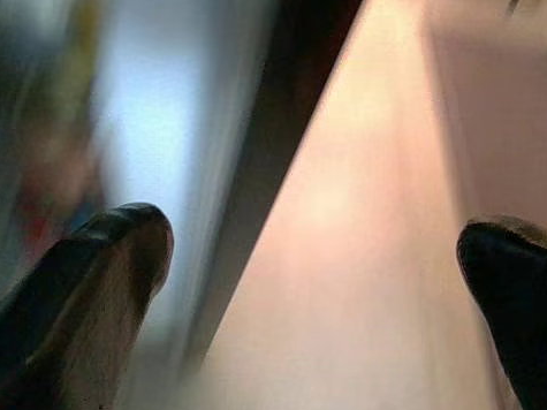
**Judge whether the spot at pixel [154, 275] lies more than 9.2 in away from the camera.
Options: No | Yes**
No

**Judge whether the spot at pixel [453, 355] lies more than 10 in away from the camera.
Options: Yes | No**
Yes

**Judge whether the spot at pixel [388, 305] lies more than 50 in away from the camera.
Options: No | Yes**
No

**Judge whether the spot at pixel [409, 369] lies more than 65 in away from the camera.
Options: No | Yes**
No

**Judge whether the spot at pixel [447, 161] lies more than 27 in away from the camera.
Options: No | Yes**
Yes

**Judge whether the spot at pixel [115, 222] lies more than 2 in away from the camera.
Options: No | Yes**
Yes

